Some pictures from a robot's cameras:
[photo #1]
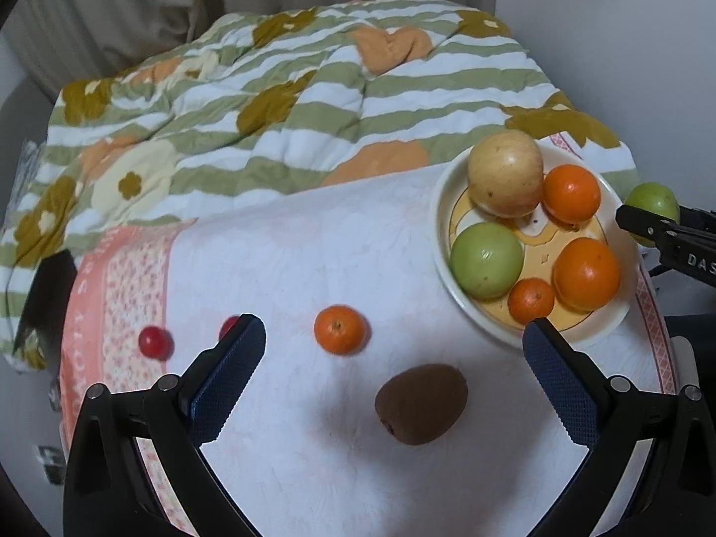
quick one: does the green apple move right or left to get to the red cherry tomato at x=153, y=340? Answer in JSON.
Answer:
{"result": "left"}
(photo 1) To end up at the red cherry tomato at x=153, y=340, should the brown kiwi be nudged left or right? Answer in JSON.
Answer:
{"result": "left"}
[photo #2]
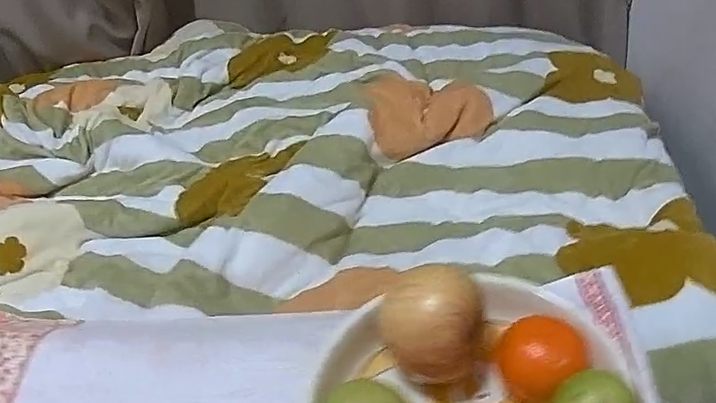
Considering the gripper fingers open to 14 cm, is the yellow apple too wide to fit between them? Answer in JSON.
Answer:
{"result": false}
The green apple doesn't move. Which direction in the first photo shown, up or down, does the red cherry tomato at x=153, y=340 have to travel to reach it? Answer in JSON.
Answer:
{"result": "up"}
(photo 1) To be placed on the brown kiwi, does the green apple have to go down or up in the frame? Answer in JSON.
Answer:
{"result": "down"}
